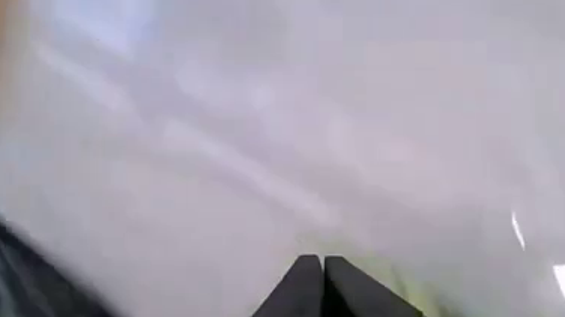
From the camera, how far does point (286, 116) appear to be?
0.363 metres

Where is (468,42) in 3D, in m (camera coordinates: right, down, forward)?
(0.121, -0.075, 0.327)

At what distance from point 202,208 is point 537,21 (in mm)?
263

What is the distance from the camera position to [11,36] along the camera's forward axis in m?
0.463

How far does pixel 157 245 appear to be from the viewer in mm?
388

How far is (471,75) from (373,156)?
8.1 cm

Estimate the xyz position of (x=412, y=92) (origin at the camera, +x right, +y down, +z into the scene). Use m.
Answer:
(0.087, -0.044, 0.335)

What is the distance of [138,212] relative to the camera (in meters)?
0.396

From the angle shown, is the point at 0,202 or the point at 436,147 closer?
the point at 436,147

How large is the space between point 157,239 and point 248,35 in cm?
17.5

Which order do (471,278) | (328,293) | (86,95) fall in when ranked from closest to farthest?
(328,293)
(471,278)
(86,95)

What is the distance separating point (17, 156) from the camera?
0.448m

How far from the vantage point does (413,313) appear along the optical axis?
0.244 ft

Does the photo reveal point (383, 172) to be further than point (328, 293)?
Yes

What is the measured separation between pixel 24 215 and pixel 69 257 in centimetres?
6.5

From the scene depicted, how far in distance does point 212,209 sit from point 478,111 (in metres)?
0.201

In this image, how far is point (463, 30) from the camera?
329mm

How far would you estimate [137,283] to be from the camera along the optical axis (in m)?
0.390

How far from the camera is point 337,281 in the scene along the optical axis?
0.293 feet

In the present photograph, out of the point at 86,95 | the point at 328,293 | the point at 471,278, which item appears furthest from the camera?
the point at 86,95

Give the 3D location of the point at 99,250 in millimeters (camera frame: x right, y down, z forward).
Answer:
(-154, 77, 406)

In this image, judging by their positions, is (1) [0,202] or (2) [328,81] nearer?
(2) [328,81]

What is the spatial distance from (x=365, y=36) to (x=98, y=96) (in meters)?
0.230
